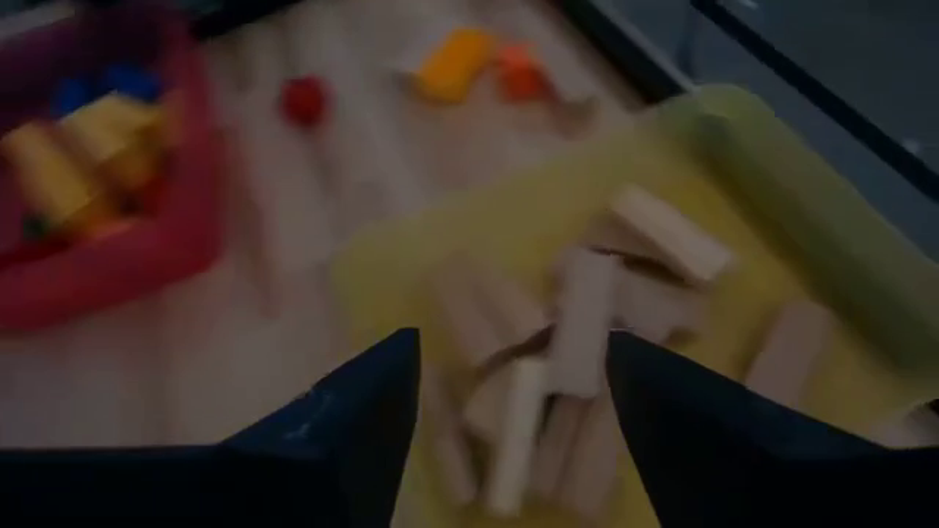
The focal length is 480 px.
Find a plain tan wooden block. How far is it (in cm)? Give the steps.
Position in the image: (568, 409)
Opposite edges: (538, 495), (572, 398)
Span in pixels = √((572 − 538)² + (495 − 398)²) = 103 px
True span ≈ 4.8 cm
Distance = focal length × true span ÷ span in pixels = 480 × 4.8 ÷ 103 = 22.4 cm
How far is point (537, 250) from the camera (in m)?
0.31
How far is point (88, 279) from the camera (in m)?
0.31
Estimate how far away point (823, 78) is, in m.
1.43
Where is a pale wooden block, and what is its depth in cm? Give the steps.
Position in the image: (699, 257)
Opposite edges: (616, 196), (720, 274)
Span in pixels = √((720 − 616)² + (274 − 196)²) = 130 px
True span ≈ 7.3 cm
Distance = focal length × true span ÷ span in pixels = 480 × 7.3 ÷ 130 = 27.0 cm
